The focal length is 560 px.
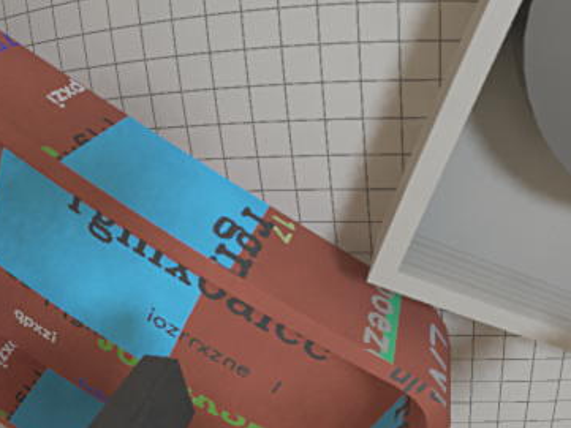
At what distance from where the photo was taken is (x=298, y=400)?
178 millimetres

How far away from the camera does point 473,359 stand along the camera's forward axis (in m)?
0.16

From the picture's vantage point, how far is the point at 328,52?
0.13 m

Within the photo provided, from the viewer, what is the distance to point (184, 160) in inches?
5.81

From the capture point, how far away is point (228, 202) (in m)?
0.14

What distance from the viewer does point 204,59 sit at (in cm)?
13.8

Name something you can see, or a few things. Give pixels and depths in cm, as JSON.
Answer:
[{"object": "tray", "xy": [105, 297], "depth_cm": 17.9}]

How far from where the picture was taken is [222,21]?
13.3 centimetres
